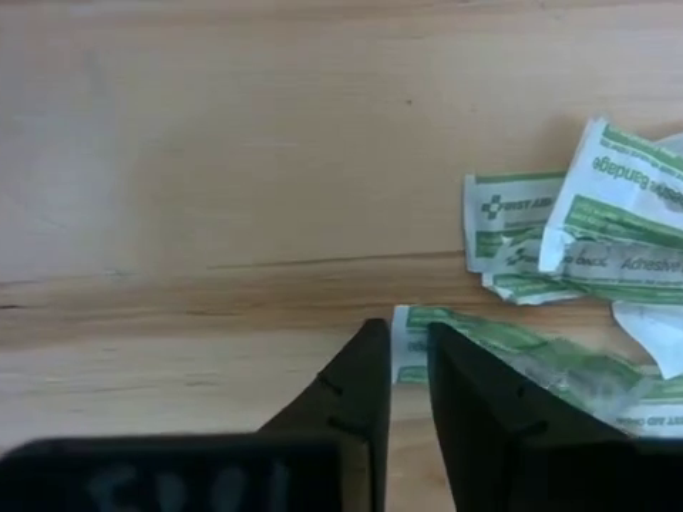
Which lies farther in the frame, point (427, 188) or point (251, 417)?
point (251, 417)

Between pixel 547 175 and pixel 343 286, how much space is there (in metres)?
0.049

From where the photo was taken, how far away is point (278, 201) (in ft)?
0.317

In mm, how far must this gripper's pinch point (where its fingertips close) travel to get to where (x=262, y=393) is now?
39

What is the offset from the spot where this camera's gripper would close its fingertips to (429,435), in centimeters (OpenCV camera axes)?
(0.6, 2.7, 0.9)

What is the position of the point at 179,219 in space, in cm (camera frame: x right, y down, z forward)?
(-3.4, -0.8, 9.8)

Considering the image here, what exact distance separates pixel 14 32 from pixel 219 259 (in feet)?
0.179

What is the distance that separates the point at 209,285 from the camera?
0.104 m

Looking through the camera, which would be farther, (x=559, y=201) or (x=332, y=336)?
(x=332, y=336)

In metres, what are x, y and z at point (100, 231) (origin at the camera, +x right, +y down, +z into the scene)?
(-0.050, -0.005, 0.100)

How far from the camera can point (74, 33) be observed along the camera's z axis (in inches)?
3.39

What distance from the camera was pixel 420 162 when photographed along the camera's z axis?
9.3 cm

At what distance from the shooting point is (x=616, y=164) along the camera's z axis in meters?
0.086

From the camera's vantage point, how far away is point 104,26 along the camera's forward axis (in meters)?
0.086

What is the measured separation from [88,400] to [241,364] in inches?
1.54

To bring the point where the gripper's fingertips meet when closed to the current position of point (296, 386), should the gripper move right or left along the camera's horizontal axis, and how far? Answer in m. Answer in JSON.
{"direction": "left", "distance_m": 0.028}

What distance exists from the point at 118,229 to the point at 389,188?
0.188 ft

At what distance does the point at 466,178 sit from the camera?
94 millimetres

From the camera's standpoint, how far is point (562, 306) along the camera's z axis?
0.340ft

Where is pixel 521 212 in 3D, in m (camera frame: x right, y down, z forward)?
(0.038, -0.009, 0.095)

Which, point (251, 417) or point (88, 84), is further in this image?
point (251, 417)

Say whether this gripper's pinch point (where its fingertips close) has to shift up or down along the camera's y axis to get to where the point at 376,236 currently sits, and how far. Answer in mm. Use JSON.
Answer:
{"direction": "up", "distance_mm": 24}

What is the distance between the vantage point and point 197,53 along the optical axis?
0.285ft

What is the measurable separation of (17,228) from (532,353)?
0.382 feet

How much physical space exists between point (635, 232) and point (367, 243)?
0.055m
